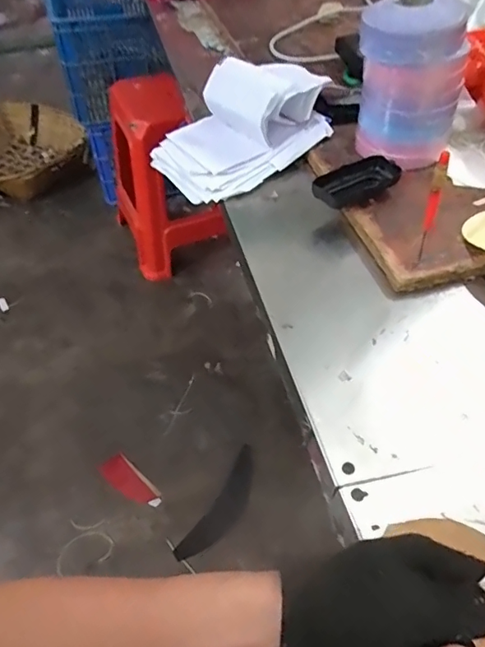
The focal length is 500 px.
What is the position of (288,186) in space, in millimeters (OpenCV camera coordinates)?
(61, -181, 664)

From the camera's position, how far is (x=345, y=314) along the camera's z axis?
1.700 feet

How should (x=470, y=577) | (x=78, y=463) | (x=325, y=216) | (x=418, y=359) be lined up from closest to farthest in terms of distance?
1. (x=470, y=577)
2. (x=418, y=359)
3. (x=325, y=216)
4. (x=78, y=463)

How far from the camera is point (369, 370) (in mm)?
463

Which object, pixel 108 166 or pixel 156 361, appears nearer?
pixel 156 361

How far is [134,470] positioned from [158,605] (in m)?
0.90

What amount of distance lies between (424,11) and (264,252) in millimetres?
311

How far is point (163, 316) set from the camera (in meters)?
1.43

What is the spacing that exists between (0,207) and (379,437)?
2009 mm

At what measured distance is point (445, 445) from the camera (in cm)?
40.9

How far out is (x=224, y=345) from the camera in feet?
4.41

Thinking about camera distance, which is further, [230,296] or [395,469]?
[230,296]

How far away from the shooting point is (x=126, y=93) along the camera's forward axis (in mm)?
1437

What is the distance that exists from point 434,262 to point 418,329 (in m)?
0.08

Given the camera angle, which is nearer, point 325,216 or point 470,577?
point 470,577

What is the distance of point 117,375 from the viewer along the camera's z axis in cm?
134.8

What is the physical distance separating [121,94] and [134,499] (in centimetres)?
112.7

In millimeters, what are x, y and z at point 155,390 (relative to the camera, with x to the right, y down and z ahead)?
(-233, 180, 1322)

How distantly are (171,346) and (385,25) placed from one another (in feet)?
3.22

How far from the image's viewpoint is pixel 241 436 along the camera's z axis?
1180mm

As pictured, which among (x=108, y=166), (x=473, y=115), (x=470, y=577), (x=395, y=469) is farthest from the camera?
(x=108, y=166)

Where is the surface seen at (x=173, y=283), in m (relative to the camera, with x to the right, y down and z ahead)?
(-0.204, -0.118, 1.472)

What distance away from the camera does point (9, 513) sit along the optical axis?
112.7cm
